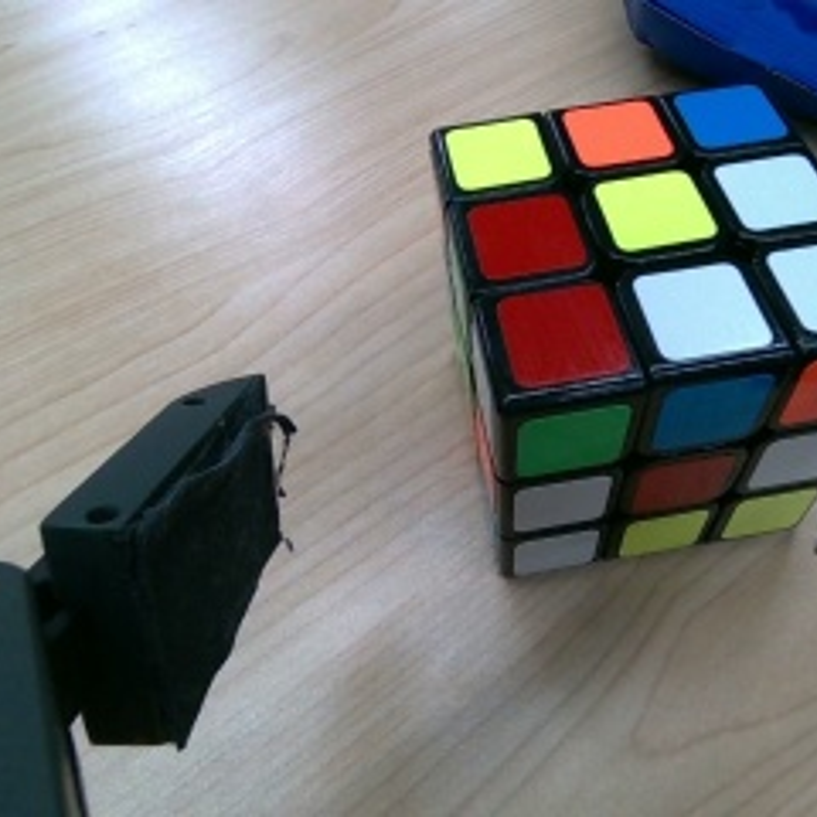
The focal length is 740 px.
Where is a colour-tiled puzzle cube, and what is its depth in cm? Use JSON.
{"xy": [679, 294], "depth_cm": 8.4}
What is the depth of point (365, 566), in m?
0.136
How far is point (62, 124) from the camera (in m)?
0.218
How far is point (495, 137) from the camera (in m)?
0.102
